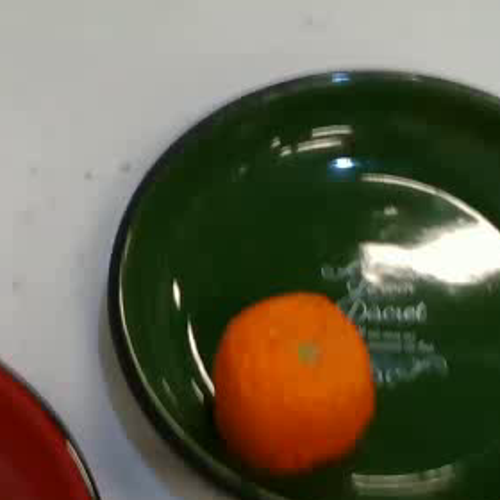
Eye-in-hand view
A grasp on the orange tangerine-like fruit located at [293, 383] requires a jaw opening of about 6.0 cm.
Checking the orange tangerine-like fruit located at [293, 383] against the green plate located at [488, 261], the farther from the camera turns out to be the green plate.
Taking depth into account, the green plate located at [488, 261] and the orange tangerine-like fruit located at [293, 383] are 13.4 cm apart.
